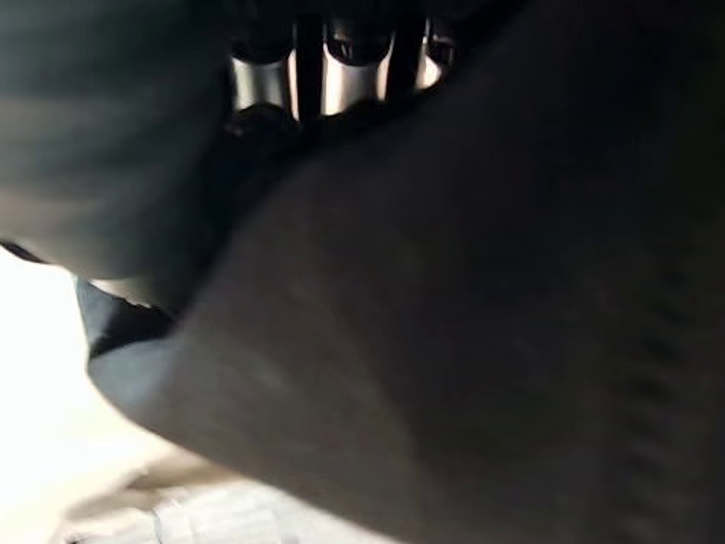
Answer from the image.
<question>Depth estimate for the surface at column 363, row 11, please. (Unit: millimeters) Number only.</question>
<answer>71</answer>
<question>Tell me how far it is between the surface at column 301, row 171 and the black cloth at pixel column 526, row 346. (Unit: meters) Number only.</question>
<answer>0.039</answer>
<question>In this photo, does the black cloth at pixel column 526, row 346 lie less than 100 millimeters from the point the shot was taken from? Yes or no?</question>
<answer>Yes.</answer>
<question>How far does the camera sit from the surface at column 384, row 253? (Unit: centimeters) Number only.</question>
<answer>6.4</answer>
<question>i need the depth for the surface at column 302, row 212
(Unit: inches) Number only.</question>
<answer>2.6</answer>
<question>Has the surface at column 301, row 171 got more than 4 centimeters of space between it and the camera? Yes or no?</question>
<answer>Yes.</answer>
